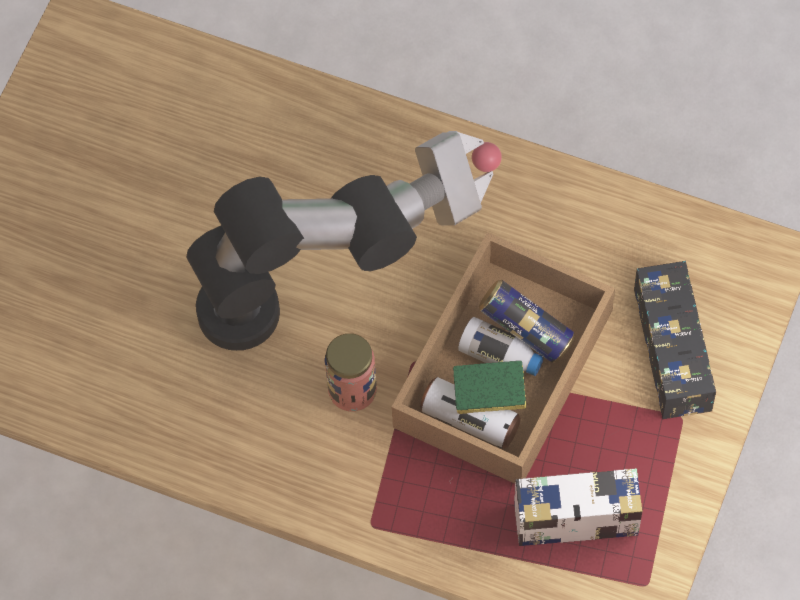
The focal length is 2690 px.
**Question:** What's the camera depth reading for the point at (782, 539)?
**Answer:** around 445cm

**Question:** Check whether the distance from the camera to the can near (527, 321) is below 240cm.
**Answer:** no

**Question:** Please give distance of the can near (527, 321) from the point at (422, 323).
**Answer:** around 18cm

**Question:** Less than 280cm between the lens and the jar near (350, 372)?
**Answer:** no

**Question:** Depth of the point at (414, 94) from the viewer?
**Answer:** around 482cm

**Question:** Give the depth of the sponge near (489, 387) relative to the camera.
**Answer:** around 371cm

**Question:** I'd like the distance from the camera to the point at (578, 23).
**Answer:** around 488cm

